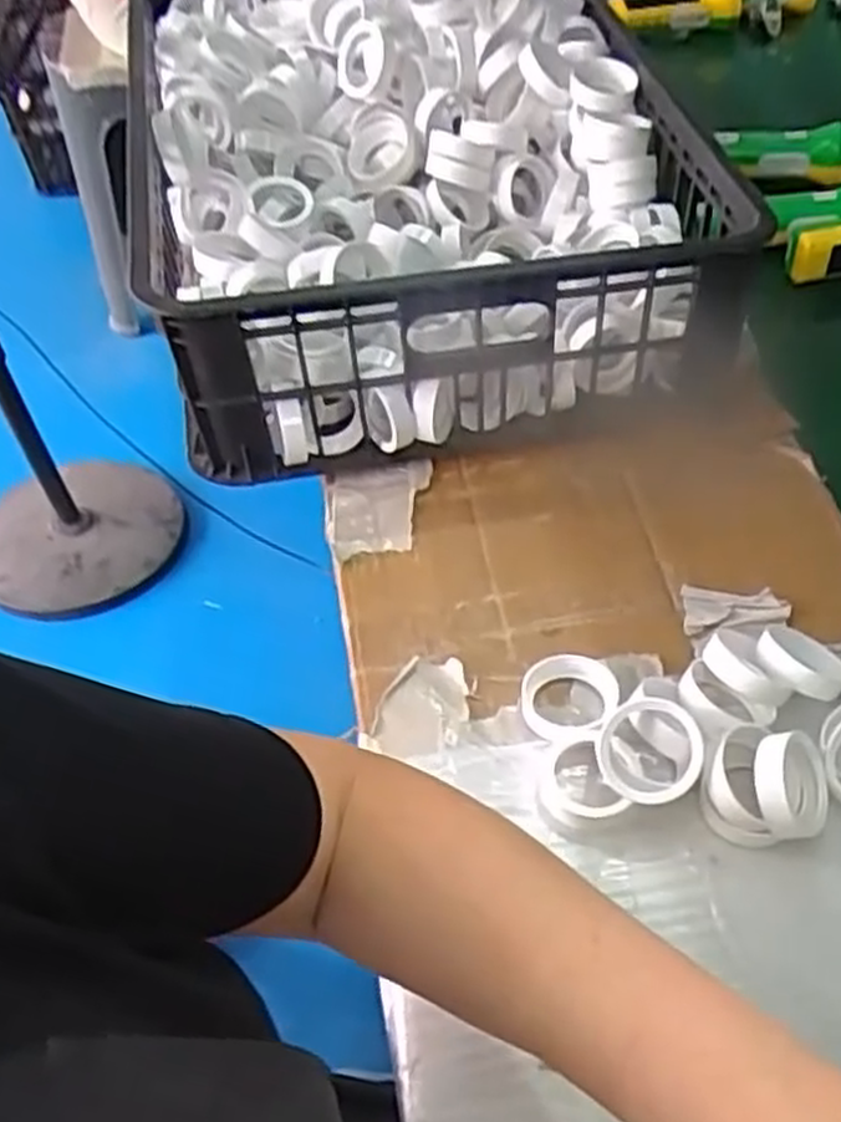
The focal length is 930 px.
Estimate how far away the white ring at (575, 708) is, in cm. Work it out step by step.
Endpoints: (519, 698), (620, 697)
Actual span: about 5.7 cm
Span in pixels = sqrt((620 - 519)^2 + (698 - 697)^2) = 101 px
Distance = focal length * actual span / span in pixels = 930 * 5.7 / 101 = 52.5 cm
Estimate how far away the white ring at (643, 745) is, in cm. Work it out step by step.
Endpoints: (596, 751), (705, 751)
Actual span: about 5.5 cm
Span in pixels = 705 - 596 = 109 px
Distance = focal length * actual span / span in pixels = 930 * 5.5 / 109 = 46.9 cm
